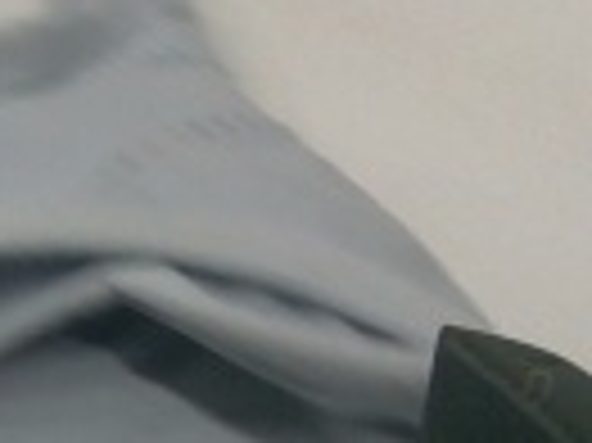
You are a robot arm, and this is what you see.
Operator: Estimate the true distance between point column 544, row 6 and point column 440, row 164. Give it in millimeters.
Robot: I get 94 mm.
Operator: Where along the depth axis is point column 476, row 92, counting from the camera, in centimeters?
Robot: Its depth is about 32.3 cm.
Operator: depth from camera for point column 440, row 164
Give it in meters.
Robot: The camera is 0.296 m from point column 440, row 164.
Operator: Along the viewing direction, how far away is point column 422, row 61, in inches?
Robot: The camera is 13.0 in from point column 422, row 61.
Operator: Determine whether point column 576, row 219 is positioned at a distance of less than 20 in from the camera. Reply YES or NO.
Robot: YES
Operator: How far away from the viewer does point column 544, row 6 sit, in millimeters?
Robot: 363 mm or so.
